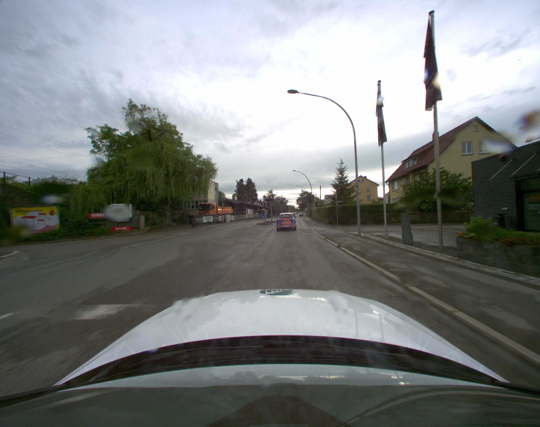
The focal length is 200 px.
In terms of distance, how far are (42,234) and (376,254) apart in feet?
91.3

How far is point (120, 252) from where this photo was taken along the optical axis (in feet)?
27.5

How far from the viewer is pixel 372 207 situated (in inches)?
817

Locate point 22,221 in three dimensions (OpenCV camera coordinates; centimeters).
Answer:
(-2381, 90, 1915)

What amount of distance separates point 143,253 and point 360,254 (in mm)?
8322

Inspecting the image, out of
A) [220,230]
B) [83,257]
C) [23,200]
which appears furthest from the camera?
[23,200]

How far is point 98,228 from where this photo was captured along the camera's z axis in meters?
20.5

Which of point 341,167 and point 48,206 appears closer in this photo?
point 48,206

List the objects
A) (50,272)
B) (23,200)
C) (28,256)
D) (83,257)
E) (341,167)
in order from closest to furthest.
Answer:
(50,272) → (83,257) → (28,256) → (23,200) → (341,167)

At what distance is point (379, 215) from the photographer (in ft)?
67.9

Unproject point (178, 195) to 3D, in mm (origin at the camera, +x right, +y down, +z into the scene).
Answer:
(-16294, -2825, 34497)

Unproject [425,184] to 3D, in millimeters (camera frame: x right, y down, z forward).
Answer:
(16263, -2980, 21660)

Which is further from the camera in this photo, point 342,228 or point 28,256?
point 342,228

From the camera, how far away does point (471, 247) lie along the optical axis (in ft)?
18.2

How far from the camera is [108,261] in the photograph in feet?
22.2

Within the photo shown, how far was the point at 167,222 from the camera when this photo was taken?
3317 cm

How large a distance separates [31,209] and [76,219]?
163 inches

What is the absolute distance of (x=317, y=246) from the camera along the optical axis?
29.8ft

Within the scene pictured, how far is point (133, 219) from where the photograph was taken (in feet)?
71.0

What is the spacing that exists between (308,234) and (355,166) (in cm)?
523

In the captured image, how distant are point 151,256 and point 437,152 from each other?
10657mm

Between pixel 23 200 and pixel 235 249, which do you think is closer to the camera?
pixel 235 249

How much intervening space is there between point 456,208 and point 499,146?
810cm
